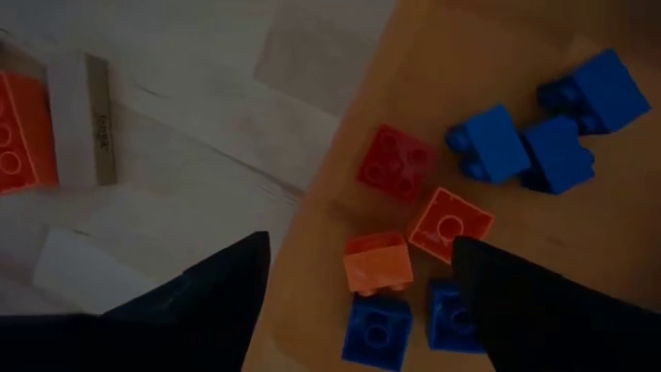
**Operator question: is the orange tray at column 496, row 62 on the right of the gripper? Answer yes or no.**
Yes.

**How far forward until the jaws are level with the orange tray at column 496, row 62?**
Still 3.8in.

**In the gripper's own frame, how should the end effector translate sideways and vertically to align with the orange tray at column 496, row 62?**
The gripper should go 3.0in to the right and 2.2in up.

